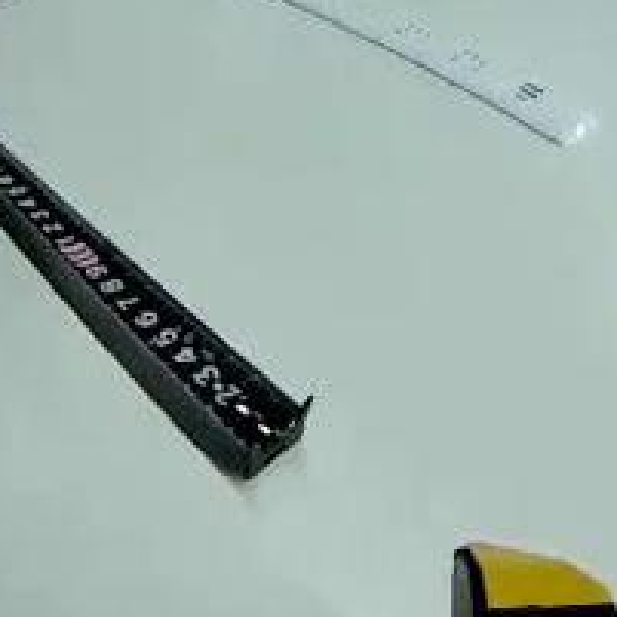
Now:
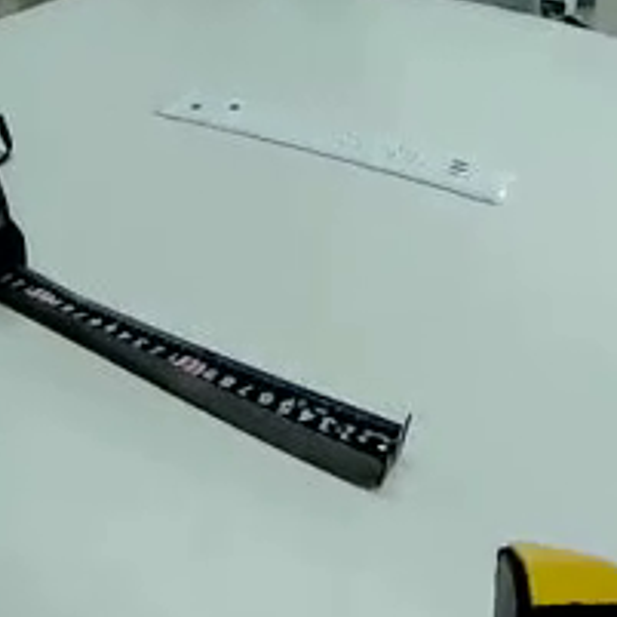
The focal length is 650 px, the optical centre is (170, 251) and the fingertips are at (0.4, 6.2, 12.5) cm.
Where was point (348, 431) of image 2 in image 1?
[229, 393]
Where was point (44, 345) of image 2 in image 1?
out of view
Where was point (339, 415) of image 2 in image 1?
[226, 368]
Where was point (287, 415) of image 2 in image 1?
[160, 350]
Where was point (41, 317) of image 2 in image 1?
out of view
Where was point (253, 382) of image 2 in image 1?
[141, 293]
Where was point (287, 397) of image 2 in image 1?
[172, 324]
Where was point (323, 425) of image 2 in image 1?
[201, 375]
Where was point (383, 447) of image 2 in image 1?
[266, 429]
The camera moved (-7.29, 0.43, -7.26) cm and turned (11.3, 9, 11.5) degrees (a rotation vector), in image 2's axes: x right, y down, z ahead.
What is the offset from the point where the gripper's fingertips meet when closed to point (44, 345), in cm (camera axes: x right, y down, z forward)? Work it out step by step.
Same point in image 1: out of view, so can't triangulate
Estimated depth ≈ 32.7 cm
Right of the camera ≈ -6.5 cm
Down from the camera ≈ 4.8 cm
From the fingertips = (right, down, depth) - fingertips = (-6.5, 4.8, 32.7) - (0.4, 6.2, 12.5) = (-6.9, -1.4, 20.2) cm
Is that point where the fingertips would close? no
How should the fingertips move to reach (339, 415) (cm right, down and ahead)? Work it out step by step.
Same point in image 1: (226, 368)
Lens distortion: small
With the camera's turn undone = (226, 368) rotated by (-11.3, -9, -11.5) degrees = (161, 502)
Disparity in x = 161 - 339 = -178 px
Pixels from centre = 161 - 170 = -9 px
Depth = (focal length · move right - pixels from centre · move ahead) / disparity = (650 · (-7.29) - (-9) · (-7.26)) / (-178) = (-4738.5 - 65.34) / (-178) = -4803.84 / (-178) = 27.0 cm
Right of the camera ≈ 7.3 cm
Down from the camera ≈ 7.2 cm
From the fingertips = (right, down, depth) - fingertips = (7.3, 7.2, 27.0) - (0.4, 6.2, 12.5) = (6.9, 1.0, 14.5) cm
Is that point where the fingertips would close? no
